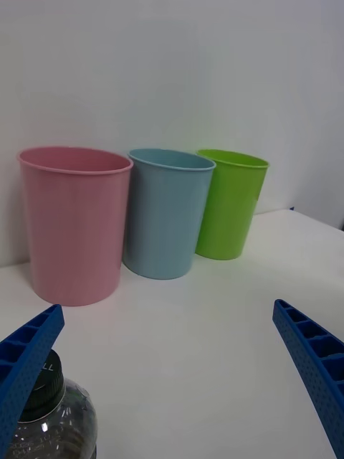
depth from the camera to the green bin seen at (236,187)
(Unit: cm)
It's about 57.3 centimetres away.
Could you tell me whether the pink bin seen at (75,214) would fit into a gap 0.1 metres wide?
No.
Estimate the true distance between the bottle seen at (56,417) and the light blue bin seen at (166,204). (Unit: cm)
roughly 36.1 centimetres
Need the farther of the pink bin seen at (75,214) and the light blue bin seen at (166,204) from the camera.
That would be the light blue bin.
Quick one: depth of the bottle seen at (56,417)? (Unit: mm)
Depth: 158 millimetres.
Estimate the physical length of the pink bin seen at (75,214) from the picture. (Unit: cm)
It's about 26.3 centimetres long.
